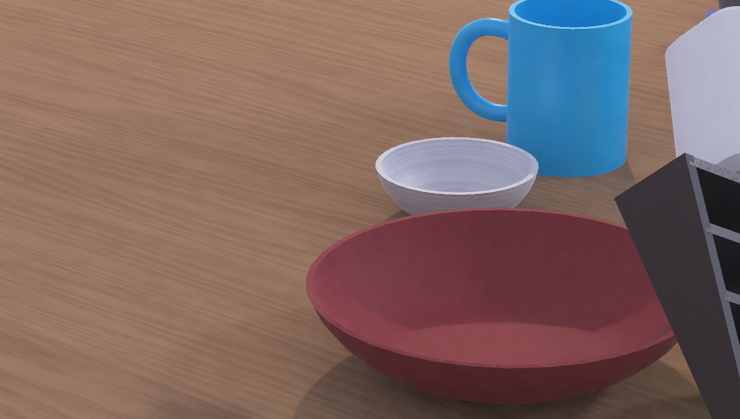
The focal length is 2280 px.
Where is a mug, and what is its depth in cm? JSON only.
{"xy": [558, 82], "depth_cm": 122.4}
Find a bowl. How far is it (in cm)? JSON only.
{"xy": [455, 175], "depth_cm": 121.8}
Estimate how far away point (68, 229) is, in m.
1.176
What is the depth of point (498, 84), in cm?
139.1
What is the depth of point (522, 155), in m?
1.200
